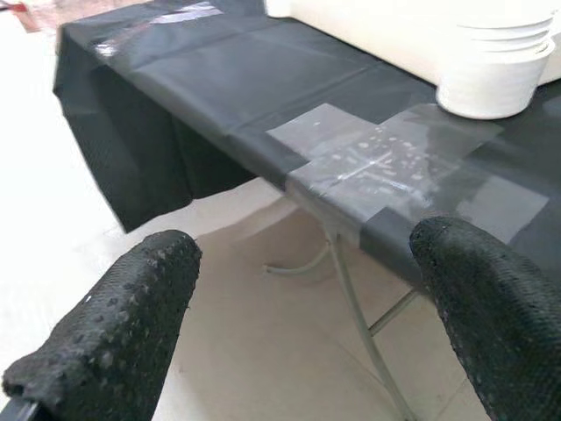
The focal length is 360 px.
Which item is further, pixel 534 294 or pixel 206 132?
pixel 206 132

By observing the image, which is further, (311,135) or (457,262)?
(311,135)

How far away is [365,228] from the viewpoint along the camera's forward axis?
0.17 metres

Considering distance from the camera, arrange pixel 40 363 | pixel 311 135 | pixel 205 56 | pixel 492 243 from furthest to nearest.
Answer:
pixel 205 56 > pixel 311 135 > pixel 492 243 > pixel 40 363

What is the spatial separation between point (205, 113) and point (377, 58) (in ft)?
0.53

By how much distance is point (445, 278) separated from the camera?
85 millimetres

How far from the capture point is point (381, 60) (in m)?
0.30

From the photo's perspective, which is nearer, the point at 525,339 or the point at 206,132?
the point at 525,339

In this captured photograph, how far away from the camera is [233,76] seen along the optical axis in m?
0.32

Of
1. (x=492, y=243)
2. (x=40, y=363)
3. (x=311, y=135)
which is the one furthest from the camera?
(x=311, y=135)

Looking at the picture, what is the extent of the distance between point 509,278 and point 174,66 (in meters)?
0.36

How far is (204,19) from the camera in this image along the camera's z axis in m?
0.44

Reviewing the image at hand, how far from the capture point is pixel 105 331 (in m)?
0.06

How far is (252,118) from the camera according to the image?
0.26 meters

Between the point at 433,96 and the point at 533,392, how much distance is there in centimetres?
23.1

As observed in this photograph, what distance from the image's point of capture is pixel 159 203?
0.88 meters

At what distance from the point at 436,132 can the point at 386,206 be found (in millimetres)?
78

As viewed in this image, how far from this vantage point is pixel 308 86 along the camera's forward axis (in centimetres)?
28.5

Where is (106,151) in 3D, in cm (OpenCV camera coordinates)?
(-36.6, -13.1, 72.1)

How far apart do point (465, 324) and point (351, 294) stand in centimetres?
61.7

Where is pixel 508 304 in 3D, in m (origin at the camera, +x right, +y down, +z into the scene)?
(0.043, 0.017, 0.065)

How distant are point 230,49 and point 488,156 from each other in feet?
0.92

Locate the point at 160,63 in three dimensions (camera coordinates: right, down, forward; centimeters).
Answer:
(-12.7, -15.7, 36.1)
